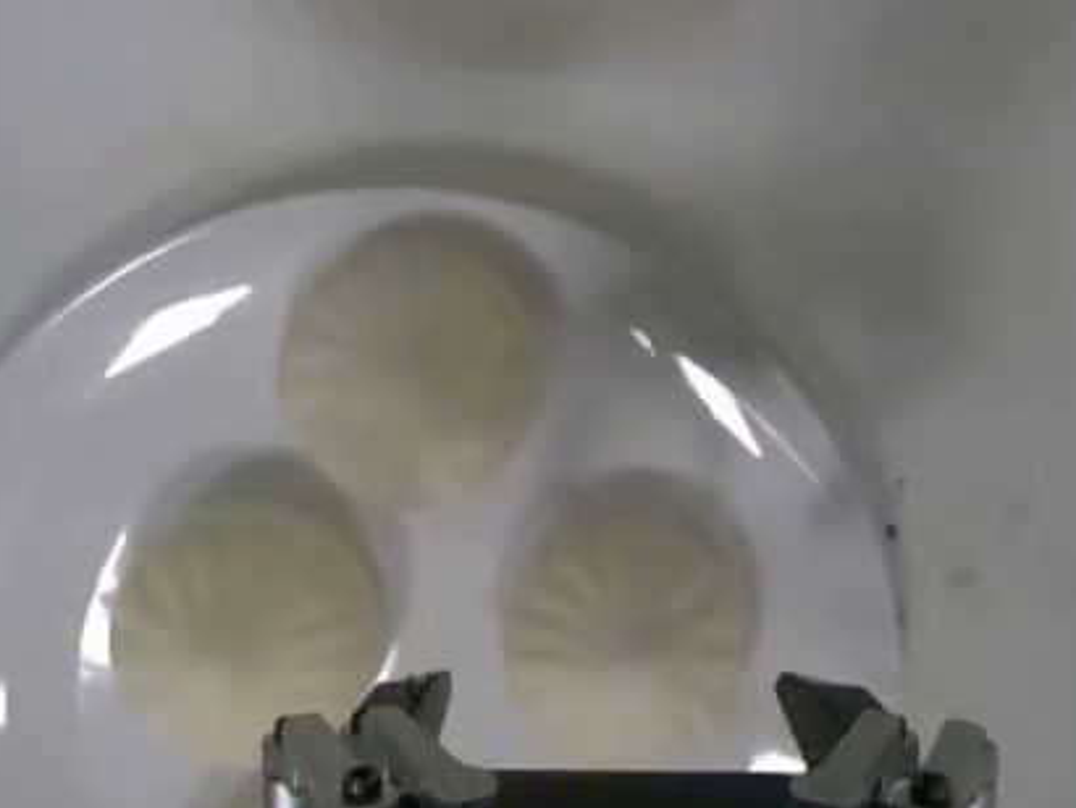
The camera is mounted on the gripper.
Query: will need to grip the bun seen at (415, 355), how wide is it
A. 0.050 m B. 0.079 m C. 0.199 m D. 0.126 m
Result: B
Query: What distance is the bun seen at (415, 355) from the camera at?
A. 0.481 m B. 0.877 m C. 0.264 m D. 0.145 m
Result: C
